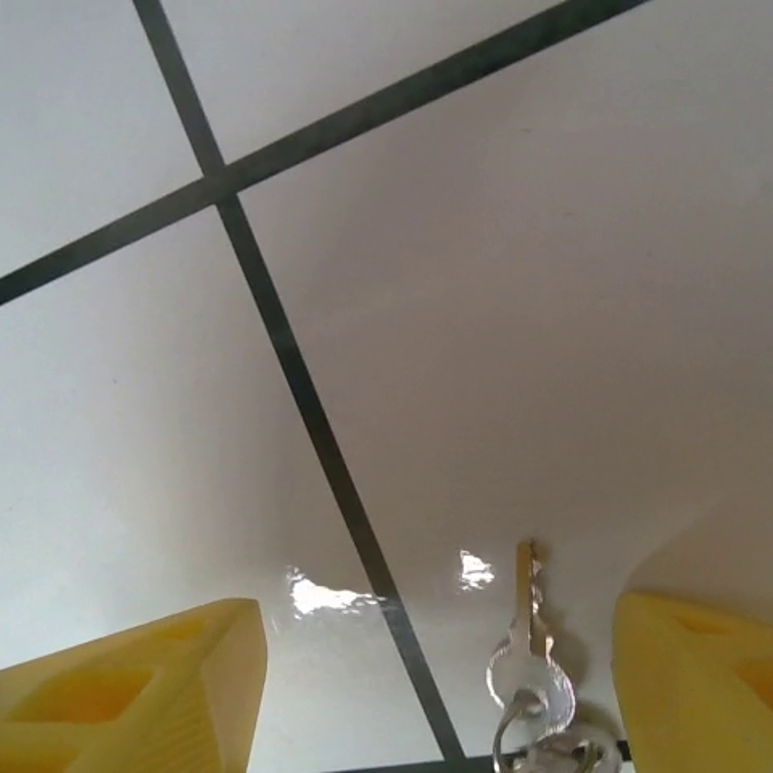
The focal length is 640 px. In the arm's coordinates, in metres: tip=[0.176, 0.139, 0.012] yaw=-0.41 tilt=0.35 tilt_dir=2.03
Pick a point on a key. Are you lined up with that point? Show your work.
Key: pixel (525, 622)
Where the gripper would land: (445, 610)
Error right in the picture ≈ 0.012 m
Error up in the picture ≈ 0.000 m
Picture right, in the arm's axes = (cos(yaw), sin(yaw)) = (cos(-0.41), sin(-0.41)) = (0.917, -0.399)
Picture up, in the arm's axes = (-sin(yaw), cos(yaw)) = (0.399, 0.917)
Move = error right × picture right + error up × picture up = 0.012 × (0.917, -0.399) + 0.000 × (0.399, 0.917) = (0.011, -0.005) m
New position = tip + move = (0.176, 0.139) + (0.011, -0.005) = (0.187, 0.134) m
Distance to move = √(0.011² + (-0.005)²) = 0.012 m
Lined up (within 0.02 m)? 0.012 < 0.02, so yes
